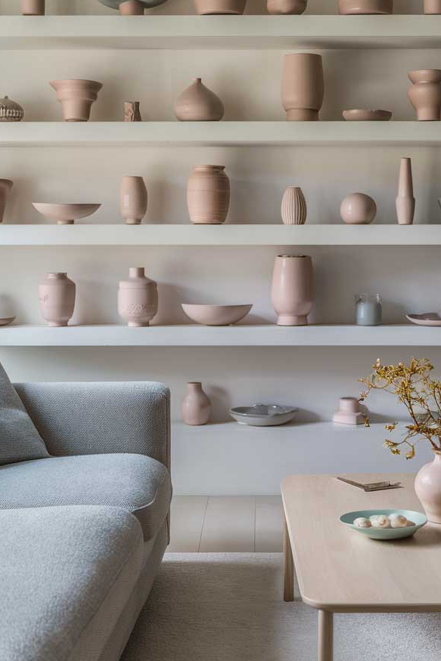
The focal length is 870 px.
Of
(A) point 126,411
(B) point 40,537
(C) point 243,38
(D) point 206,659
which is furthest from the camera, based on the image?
(C) point 243,38

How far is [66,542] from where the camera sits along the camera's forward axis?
1.88 metres

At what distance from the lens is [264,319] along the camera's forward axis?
4.19m

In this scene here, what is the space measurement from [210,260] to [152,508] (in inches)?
78.2

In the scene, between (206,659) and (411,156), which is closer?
(206,659)

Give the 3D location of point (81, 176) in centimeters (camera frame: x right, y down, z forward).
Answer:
(-67, -74, 417)

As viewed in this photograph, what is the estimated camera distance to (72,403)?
2.91 meters

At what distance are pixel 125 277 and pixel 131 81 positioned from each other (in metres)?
0.93

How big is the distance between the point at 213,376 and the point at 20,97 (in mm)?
1620

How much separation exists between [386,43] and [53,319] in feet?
6.49

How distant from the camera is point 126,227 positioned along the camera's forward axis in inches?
155

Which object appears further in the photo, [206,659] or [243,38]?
[243,38]

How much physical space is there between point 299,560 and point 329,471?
195 centimetres

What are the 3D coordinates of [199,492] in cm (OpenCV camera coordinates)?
(-10, 75, 402)

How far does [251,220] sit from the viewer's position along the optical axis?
164 inches

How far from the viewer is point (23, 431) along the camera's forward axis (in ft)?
9.06

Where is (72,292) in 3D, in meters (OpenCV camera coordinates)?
(-0.69, -0.18, 4.06)

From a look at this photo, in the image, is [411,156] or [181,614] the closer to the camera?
[181,614]

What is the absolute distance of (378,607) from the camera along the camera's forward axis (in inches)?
70.3

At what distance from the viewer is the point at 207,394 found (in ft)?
13.8

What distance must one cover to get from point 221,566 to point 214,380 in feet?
4.39

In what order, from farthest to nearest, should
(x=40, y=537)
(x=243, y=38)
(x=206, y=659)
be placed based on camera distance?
(x=243, y=38), (x=206, y=659), (x=40, y=537)

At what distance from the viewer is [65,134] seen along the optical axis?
12.8 ft
